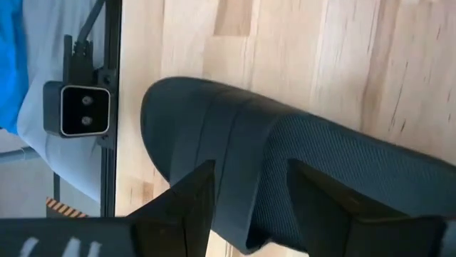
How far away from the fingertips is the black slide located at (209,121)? 2.1 inches.
